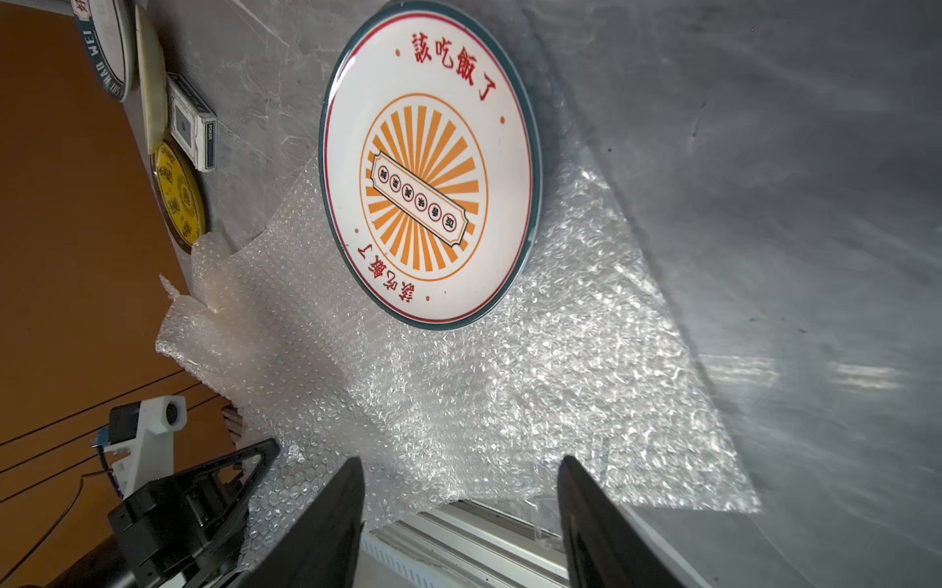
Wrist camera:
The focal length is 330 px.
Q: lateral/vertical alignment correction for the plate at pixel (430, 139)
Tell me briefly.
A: Move 0.022 m to the left and 0.073 m up.
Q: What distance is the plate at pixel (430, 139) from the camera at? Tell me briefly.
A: Close to 0.211 m.
